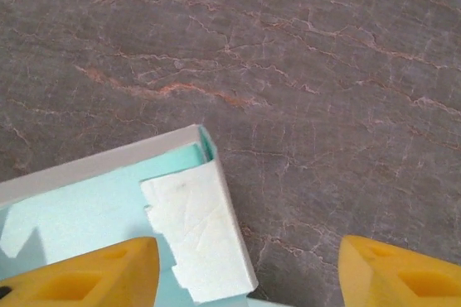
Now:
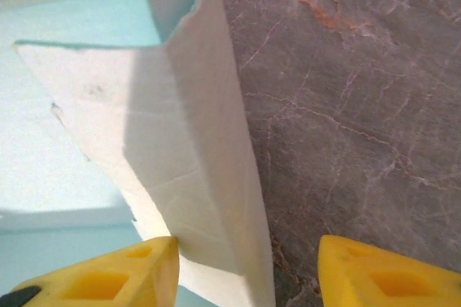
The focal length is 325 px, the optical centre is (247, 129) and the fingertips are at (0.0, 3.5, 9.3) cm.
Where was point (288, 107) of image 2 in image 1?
[227, 152]
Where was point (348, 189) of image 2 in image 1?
[271, 183]
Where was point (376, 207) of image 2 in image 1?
[287, 187]
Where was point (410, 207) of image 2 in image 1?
[302, 181]
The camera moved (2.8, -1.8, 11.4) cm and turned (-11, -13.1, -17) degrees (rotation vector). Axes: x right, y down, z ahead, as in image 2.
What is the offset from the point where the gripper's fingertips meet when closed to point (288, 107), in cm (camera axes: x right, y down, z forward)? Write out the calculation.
In image 1: (227, 152)
Lens distortion: small, but the point shifts too little to triangulate reliably
Depth by eye ≈ 14.8 cm
Right of the camera = (x - centre x) · depth / focal length = (288 - 247) · 14.8 / 325 = 1.9 cm
Down from the camera = (y - centre y) · depth / focal length = (107 - 129) · 14.8 / 325 = -1.0 cm
Offset = (right, down, depth) - fingertips = (1.9, -1.0, 14.8) - (0.0, 3.5, 9.3) = (1.9, -4.5, 5.5) cm
Between the fingers? no
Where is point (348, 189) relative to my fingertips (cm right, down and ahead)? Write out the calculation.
In image 1: (271, 183)
Lens distortion: small
With the camera's turn undone = (271, 183) rotated by (11, 13.1, 17) degrees = (338, 138)
Parallax in y = 138 - 189 = -51 px
Pixels from centre = 138 - 129 = 9 px
Depth = (focal length · move down - pixels from centre · move ahead) / parallax = (325 · (-1.8) - 9 · 11.4) / (-51) = (-585 - 102.6) / (-51) = -687.6 / (-51) = 13.5 cm
Right of the camera = (x - centre x) · depth / focal length = (348 - 247) · 13.5 / 325 = 4.2 cm
Down from the camera = (y - centre y) · depth / focal length = (189 - 129) · 13.5 / 325 = 2.5 cm
Offset = (right, down, depth) - fingertips = (4.2, 2.5, 13.5) - (0.0, 3.5, 9.3) = (4.2, -1.0, 4.2) cm
Between the fingers? no
